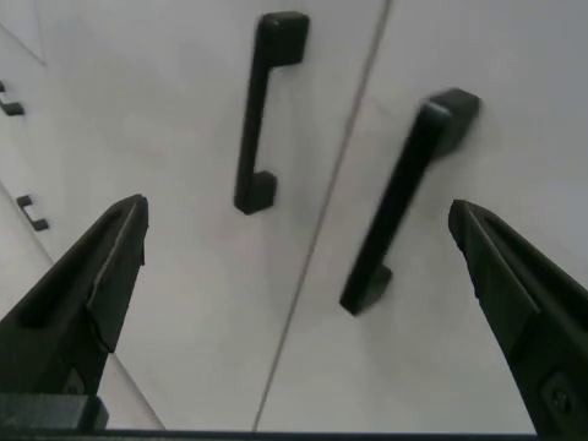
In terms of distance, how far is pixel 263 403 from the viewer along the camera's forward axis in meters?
0.35

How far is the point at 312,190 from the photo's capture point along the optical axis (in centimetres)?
22.0

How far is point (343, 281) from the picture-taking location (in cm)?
23.1

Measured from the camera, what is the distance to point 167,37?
25.5 cm

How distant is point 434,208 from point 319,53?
3.44 inches

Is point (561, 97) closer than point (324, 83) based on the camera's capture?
Yes

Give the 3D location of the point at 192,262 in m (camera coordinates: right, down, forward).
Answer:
(-0.086, 0.036, 0.335)

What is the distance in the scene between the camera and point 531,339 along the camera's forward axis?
0.296ft

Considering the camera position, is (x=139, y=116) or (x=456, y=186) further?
(x=139, y=116)

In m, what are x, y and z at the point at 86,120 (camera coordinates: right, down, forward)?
(-0.211, -0.102, 0.393)

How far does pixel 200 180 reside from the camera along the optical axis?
28.5cm

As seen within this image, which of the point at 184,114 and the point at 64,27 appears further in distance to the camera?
the point at 64,27

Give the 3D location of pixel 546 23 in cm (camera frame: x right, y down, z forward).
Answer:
(7.8, -6.1, 12.7)

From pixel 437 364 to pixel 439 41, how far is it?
0.15 m

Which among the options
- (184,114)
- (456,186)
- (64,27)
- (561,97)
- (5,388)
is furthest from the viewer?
(64,27)

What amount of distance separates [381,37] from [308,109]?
50 millimetres

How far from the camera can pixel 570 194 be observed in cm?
14.0

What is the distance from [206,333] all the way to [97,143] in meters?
0.22

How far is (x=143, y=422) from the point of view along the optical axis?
2.151 ft

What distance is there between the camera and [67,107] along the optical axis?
16.40 inches

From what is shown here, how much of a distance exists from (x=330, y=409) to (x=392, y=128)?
206mm

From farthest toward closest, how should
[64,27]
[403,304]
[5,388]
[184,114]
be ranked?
[64,27]
[184,114]
[403,304]
[5,388]

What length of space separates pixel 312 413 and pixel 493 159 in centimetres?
23.2
